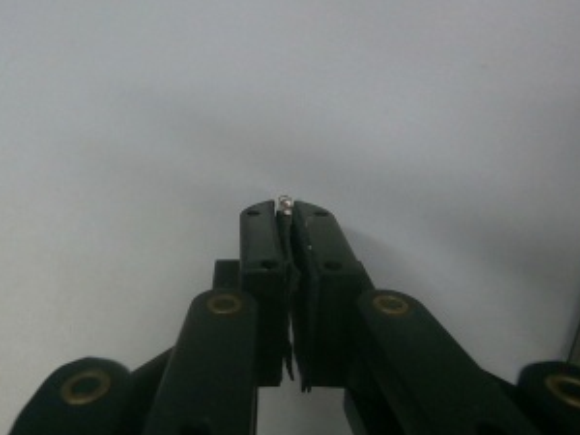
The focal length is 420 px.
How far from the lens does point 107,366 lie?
0.186ft

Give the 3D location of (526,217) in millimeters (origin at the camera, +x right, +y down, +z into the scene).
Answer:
(77, 0, 148)

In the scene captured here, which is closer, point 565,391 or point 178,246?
point 565,391

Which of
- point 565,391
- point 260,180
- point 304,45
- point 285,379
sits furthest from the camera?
point 304,45

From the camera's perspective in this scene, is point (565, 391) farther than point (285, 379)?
No

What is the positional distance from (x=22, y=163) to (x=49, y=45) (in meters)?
0.061

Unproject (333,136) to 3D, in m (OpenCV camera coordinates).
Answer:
(0.016, -0.030, 0.159)

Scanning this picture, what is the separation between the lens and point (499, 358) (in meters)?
0.129

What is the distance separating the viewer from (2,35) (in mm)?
177

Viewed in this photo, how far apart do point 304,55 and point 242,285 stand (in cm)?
12.4

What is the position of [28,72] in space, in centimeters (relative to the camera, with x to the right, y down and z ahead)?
(-11.3, -6.3, 16.9)

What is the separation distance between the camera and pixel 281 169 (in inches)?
6.00

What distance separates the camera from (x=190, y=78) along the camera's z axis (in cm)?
16.8

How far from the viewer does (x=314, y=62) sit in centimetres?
17.2

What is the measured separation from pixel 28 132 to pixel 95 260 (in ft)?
0.213

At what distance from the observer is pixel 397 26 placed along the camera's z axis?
0.592 feet

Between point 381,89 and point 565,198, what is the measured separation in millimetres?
73

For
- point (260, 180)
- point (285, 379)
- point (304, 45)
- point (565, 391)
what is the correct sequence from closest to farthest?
1. point (565, 391)
2. point (285, 379)
3. point (260, 180)
4. point (304, 45)

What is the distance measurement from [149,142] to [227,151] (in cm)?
3.0

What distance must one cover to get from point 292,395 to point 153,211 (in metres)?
0.076

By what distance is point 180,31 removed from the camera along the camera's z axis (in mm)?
178

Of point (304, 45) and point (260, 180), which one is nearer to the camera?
point (260, 180)

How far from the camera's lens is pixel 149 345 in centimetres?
12.7
